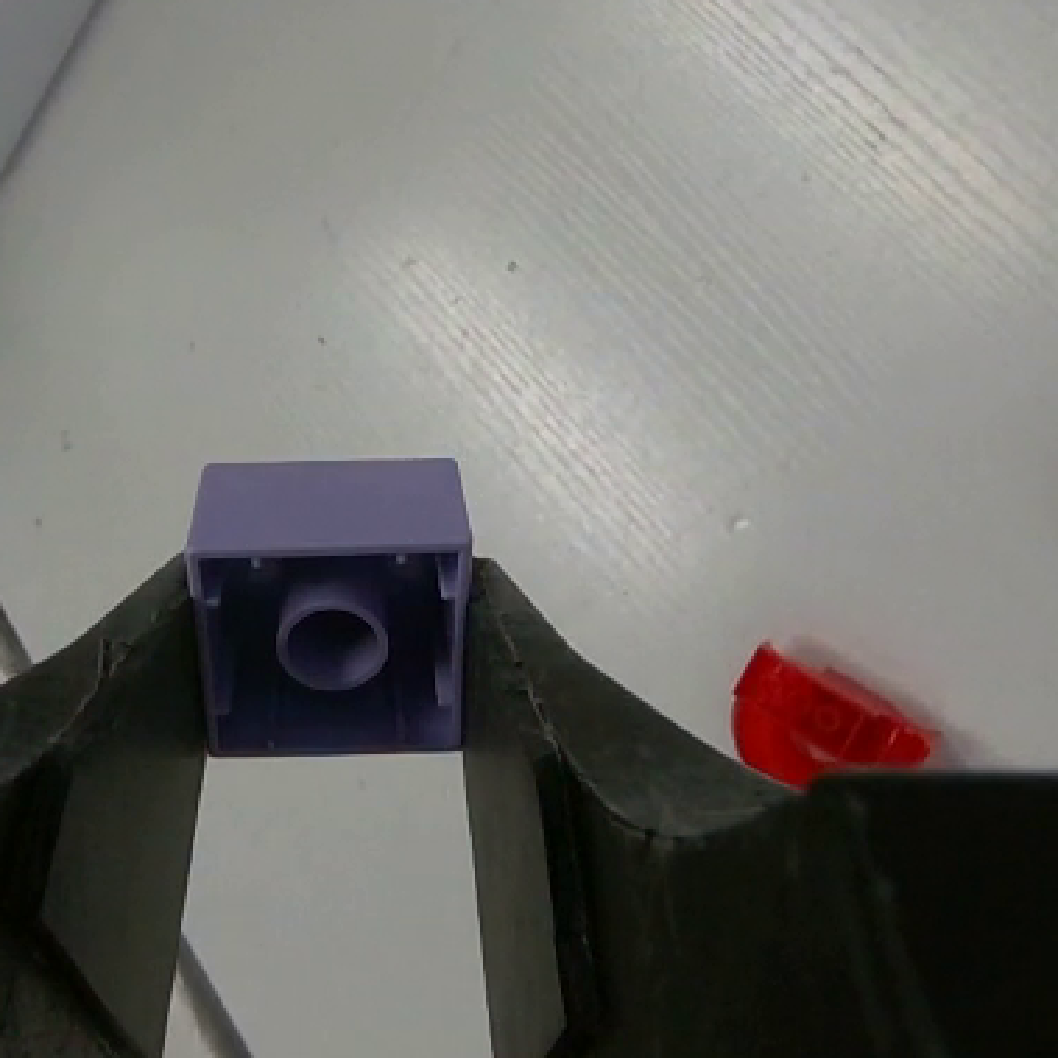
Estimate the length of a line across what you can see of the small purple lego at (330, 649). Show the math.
Physical size ≈ 3.6 cm
Edges: (327, 461), (333, 751)
Size in the image = √((333 - 327)² + (751 - 461)²) = 290 px
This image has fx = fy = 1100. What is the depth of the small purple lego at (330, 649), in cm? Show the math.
Depth = focal length × physical size / size in the image = 1100 × 3.6 / 290 = 13.7 cm
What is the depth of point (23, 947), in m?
0.07
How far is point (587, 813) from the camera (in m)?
0.07
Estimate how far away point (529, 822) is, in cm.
7.3
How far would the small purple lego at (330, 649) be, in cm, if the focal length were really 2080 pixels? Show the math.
Depth = focal length × physical size / size in the image = 2080 × 3.6 / 290 = 25.8 cm
